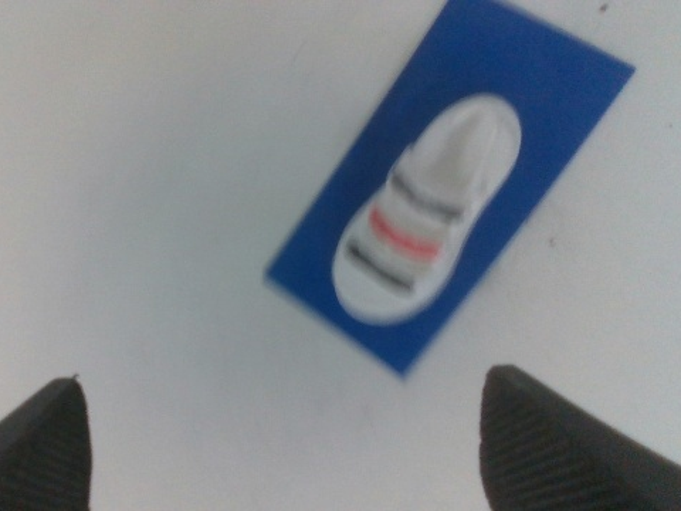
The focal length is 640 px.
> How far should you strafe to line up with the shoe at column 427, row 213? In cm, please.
right: 7.2 centimetres
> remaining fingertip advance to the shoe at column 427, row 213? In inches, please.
7.3 inches
